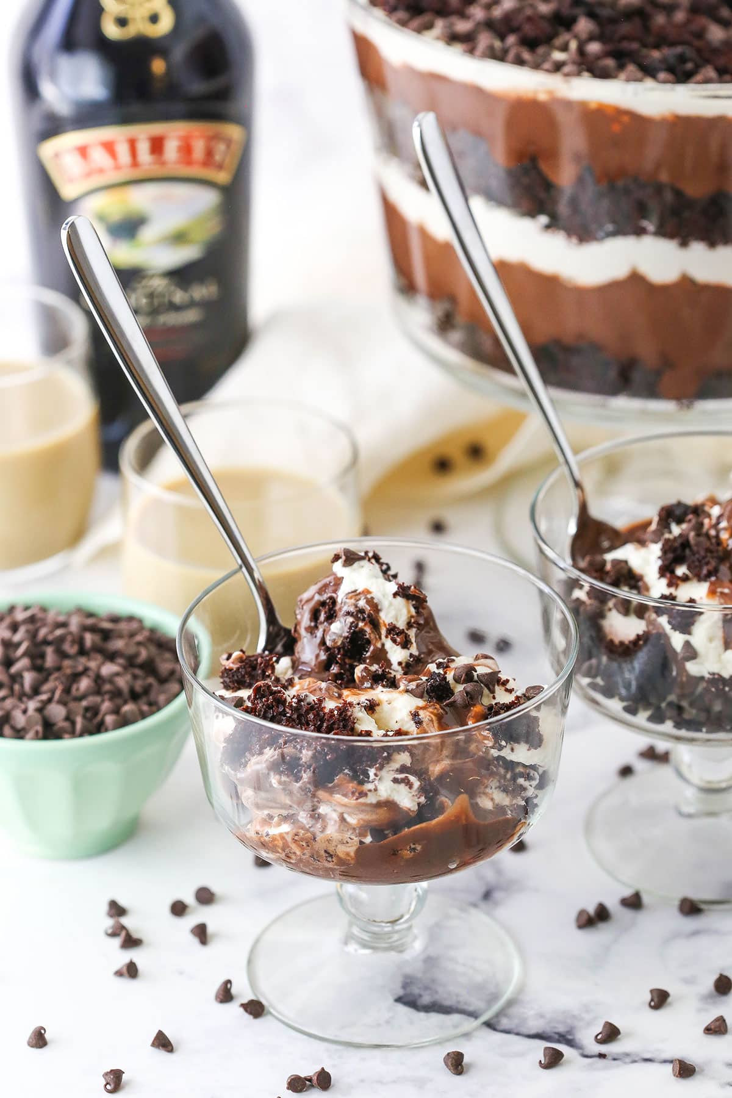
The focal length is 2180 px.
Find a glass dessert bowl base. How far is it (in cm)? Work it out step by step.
Position in the image: (384, 966)
Edges: (251, 966), (520, 968)
Size in pixels = √((520 - 251)² + (968 - 966)²) = 269 px
True size ≈ 7.3 cm
Depth = focal length × true size / size in pixels = 2180 × 7.3 / 269 = 59.2 cm
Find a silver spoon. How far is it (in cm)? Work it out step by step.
Position in the image: (502, 318)
Edges: (419, 114), (601, 549)
Size in pixels = √((601 - 419)² + (549 - 114)²) = 472 px
True size ≈ 13.3 cm
Depth = focal length × true size / size in pixels = 2180 × 13.3 / 472 = 61.4 cm
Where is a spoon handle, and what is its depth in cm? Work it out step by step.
Position in the image: (150, 384)
Edges: (68, 219), (272, 612)
Size in pixels = √((272 - 68)² + (612 - 219)²) = 443 px
True size ≈ 11.6 cm
Depth = focal length × true size / size in pixels = 2180 × 11.6 / 443 = 57.1 cm
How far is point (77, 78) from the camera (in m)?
0.76
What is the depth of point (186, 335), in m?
0.81
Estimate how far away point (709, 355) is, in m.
0.67
